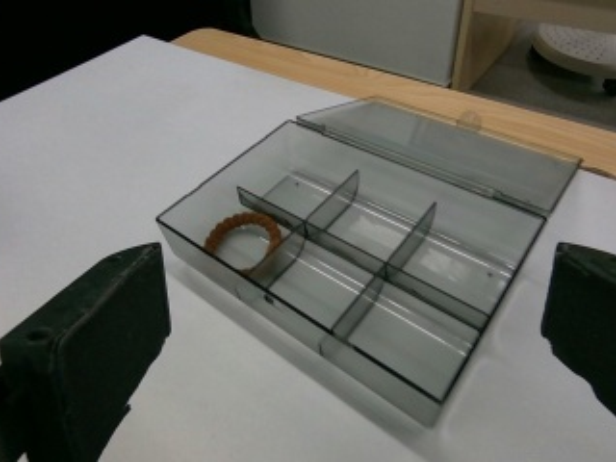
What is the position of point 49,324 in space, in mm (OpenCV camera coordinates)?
(-38, 14, 62)

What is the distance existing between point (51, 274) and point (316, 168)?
0.199 meters

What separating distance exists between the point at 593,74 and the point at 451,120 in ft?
5.046

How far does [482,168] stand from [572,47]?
164.2cm

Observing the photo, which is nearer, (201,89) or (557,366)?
(557,366)

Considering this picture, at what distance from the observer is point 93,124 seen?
0.417 m

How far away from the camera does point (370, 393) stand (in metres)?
0.209

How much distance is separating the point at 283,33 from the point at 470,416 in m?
1.724

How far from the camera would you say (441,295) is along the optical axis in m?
0.219

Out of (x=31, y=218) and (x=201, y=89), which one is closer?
(x=31, y=218)

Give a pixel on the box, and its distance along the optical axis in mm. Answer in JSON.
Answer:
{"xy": [362, 253], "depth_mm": 245}

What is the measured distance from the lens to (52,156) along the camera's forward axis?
1.254ft

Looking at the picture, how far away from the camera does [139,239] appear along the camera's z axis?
298 millimetres

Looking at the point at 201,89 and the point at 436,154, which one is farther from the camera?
the point at 201,89

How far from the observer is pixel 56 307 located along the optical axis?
66 mm

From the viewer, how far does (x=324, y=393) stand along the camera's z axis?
21.1 cm

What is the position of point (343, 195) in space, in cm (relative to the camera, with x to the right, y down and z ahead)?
(2.5, -2.4, 28.7)

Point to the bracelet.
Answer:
[241, 239]

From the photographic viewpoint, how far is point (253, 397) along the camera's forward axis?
0.213 m
